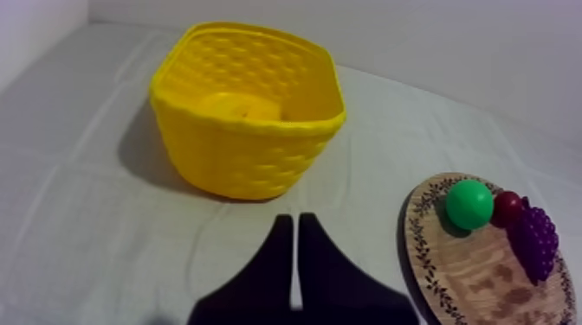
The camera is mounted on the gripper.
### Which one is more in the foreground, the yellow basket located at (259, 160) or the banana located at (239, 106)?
the yellow basket

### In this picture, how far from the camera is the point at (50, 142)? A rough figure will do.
37 cm

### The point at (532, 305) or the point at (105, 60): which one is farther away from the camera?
the point at (105, 60)

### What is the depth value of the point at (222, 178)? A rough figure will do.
34 cm

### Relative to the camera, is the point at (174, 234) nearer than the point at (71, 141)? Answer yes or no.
yes

